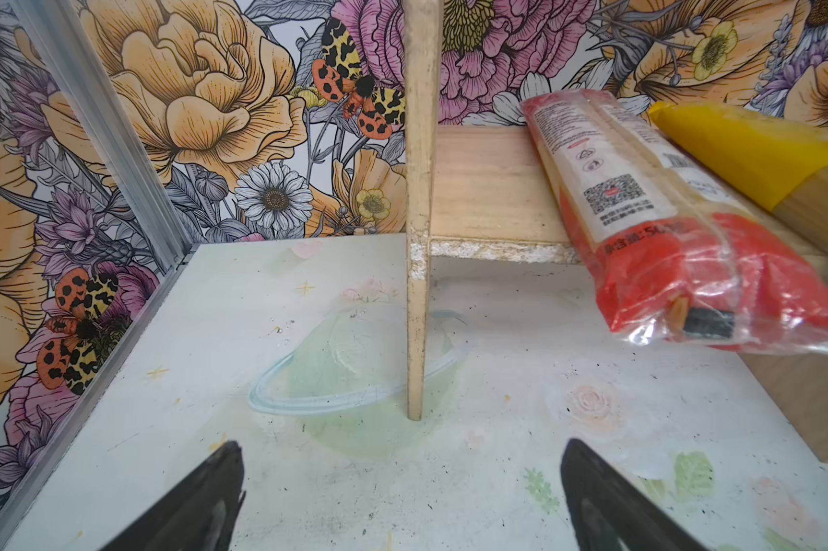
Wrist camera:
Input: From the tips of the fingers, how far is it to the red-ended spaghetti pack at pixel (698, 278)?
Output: roughly 123 millimeters
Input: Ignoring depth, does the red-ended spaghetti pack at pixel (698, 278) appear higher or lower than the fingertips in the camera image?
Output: higher
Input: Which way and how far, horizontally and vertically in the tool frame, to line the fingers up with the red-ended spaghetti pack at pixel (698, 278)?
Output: right 110 millimeters; up 34 millimeters
